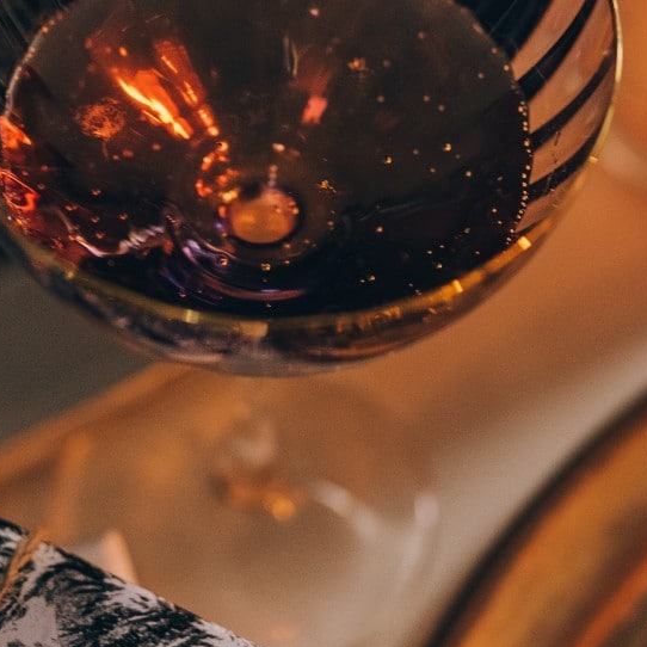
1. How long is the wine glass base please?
About 69 mm.
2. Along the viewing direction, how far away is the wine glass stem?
About 410 mm.
